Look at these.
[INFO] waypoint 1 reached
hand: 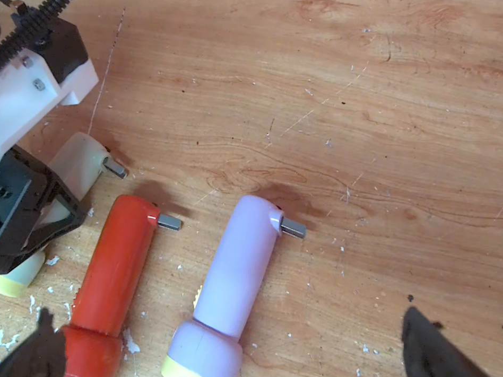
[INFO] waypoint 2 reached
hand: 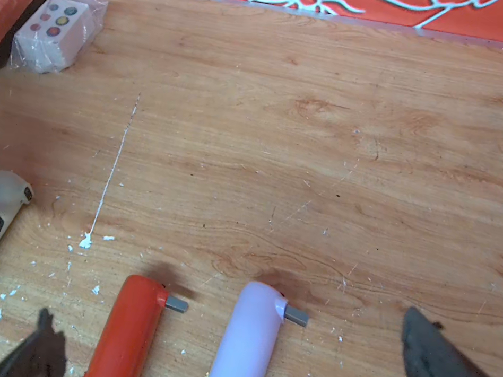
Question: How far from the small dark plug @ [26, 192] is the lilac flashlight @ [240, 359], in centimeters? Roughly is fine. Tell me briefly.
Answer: 25cm or so.

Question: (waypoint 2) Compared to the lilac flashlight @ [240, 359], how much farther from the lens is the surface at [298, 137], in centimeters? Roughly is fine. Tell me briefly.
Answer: The surface at [298, 137] sits 13cm further back.

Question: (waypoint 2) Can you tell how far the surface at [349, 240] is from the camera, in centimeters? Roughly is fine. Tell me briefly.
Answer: It's 34cm away.

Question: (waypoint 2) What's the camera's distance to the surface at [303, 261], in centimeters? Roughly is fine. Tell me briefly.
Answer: 33cm, roughly.

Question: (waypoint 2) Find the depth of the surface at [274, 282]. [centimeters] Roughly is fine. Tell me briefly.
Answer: It's 33cm away.

